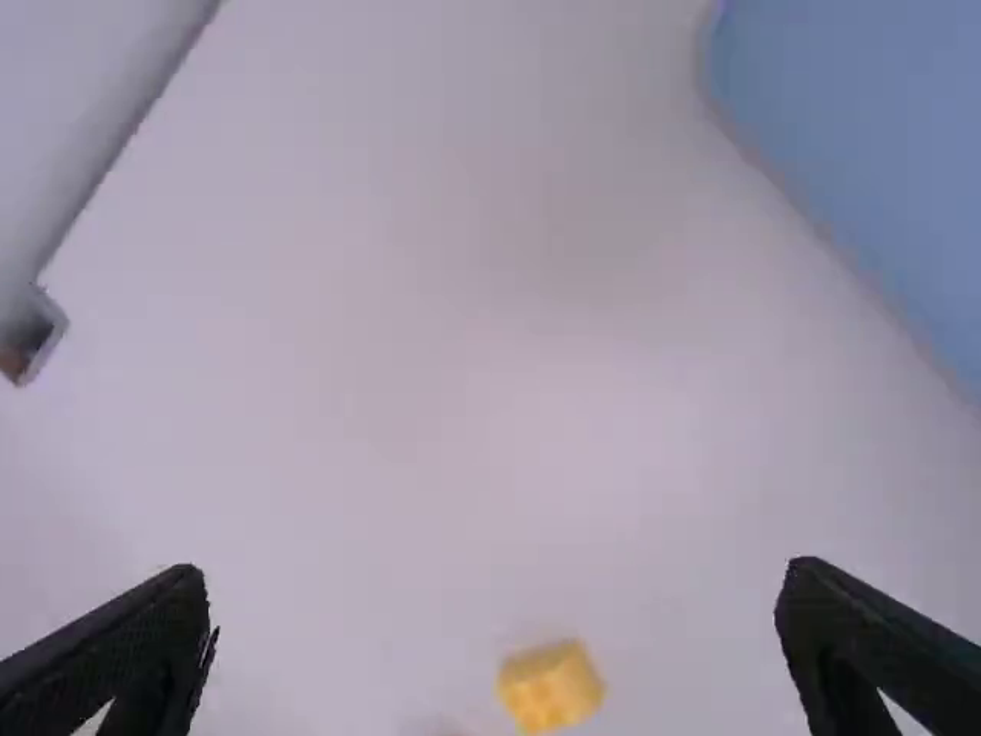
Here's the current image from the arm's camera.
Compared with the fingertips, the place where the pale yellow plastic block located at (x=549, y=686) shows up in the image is lower.
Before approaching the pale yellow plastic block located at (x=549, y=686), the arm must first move 28 millimeters right and 208 millimeters down.
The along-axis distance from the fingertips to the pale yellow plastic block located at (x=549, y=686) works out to 139 millimeters.
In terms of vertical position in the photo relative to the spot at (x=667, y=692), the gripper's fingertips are further up.
